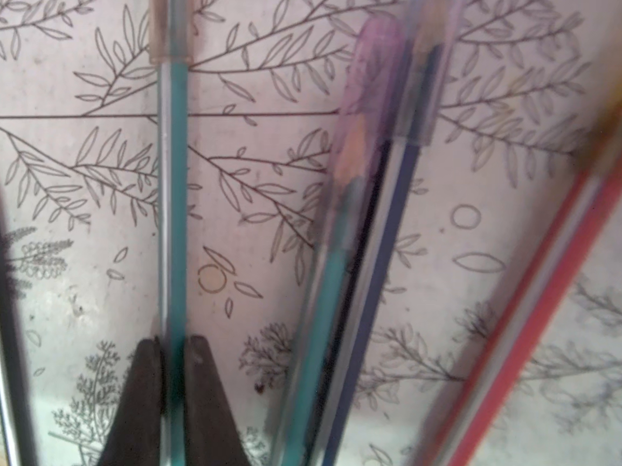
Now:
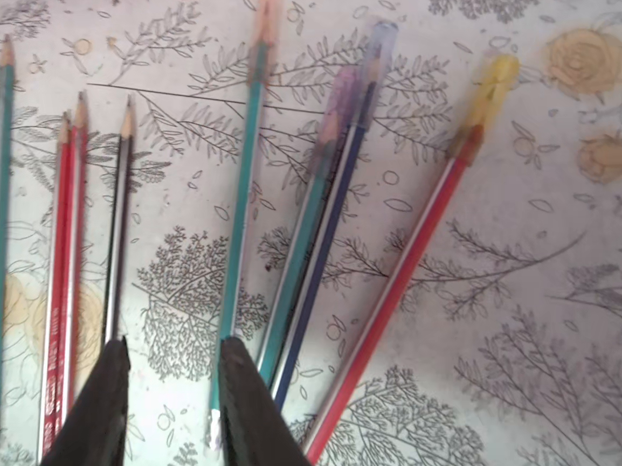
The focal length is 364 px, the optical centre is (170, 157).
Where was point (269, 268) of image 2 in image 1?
[262, 389]
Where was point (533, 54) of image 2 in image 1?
out of view
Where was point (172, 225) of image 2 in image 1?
[95, 342]
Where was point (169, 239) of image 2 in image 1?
[93, 363]
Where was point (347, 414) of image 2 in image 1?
out of view
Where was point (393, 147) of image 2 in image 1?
[469, 159]
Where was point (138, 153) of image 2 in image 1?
[14, 233]
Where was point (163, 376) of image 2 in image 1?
out of view
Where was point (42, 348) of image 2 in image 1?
out of view
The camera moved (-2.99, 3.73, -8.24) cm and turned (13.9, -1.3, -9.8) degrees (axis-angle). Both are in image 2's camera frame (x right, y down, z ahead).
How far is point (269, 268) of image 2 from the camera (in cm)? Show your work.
In image 1: (262, 389)
Lens distortion: small, but non-square pixels can throw off triangulation
Estimated depth ≈ 16.3 cm
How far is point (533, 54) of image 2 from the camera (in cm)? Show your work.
In image 1: out of view, so can't triangulate
Estimated depth ≈ 16.1 cm
